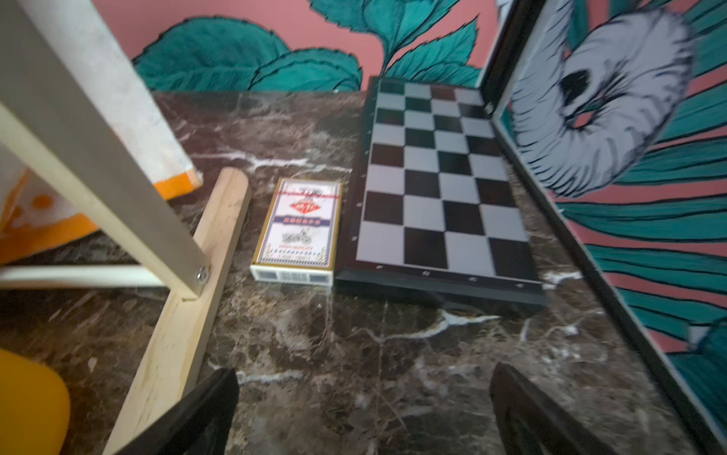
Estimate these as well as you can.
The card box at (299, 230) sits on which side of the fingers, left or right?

My answer: left.

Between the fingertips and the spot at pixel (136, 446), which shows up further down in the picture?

In the picture, the spot at pixel (136, 446) appears further down.

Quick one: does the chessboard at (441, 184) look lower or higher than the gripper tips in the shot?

In the shot, the chessboard at (441, 184) appears higher than the gripper tips.

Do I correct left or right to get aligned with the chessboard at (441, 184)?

That's right.

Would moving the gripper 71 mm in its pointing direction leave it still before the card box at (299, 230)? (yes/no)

yes

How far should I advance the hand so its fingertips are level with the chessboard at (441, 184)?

The chessboard at (441, 184) is 15 cm ahead.

